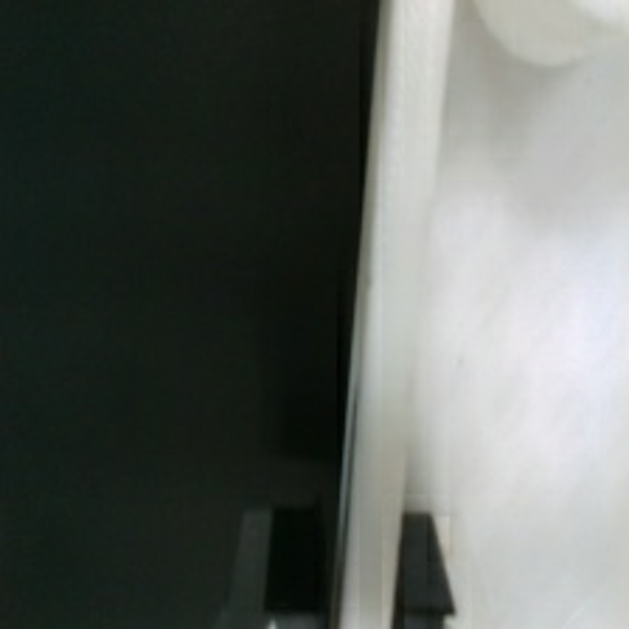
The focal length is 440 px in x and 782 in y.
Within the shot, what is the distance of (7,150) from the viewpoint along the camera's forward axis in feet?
0.32

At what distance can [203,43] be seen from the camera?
0.09 meters

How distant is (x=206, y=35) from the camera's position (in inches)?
3.65

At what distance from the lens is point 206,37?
9.3cm

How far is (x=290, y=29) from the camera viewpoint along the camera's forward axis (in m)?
0.09

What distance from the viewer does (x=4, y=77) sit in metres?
0.10

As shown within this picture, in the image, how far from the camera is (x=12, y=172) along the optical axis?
99 millimetres

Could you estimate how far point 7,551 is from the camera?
11.2cm
